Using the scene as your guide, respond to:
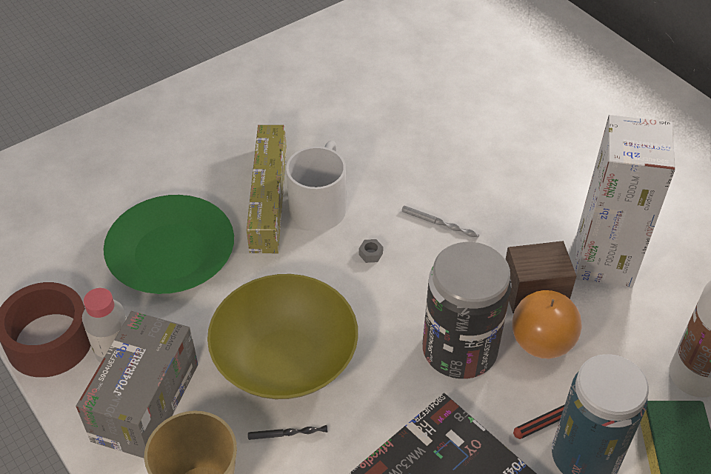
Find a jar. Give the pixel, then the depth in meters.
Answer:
(466, 309), 0.985 meters

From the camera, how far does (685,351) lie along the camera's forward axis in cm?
104.0

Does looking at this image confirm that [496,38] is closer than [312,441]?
No

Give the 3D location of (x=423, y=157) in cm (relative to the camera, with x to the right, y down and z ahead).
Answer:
(9.1, -10.7, 130.8)

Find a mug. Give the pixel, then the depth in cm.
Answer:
[317,201], 118.0 cm

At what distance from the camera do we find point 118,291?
3.806 ft

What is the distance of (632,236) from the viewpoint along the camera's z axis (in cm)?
110.0

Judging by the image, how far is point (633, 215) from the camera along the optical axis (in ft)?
3.525

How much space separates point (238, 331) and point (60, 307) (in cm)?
21.0

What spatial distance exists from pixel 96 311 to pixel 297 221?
296 millimetres

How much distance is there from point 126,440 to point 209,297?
21.7 centimetres

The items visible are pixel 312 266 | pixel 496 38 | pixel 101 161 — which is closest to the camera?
pixel 312 266

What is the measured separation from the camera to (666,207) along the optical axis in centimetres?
125.1

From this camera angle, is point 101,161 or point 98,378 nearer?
point 98,378

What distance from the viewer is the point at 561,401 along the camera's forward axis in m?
1.065

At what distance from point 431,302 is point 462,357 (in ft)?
0.249

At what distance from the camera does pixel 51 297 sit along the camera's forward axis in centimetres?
111.3

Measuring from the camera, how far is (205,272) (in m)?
1.161

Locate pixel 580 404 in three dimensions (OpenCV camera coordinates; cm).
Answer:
(21.1, 15.7, 91.7)
